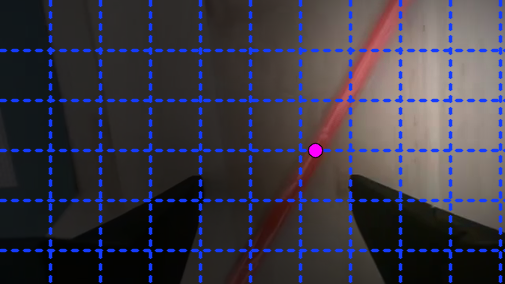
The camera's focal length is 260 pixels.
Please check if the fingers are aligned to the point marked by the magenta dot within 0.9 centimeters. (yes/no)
no
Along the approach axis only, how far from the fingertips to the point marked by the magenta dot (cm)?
1.1 centimeters
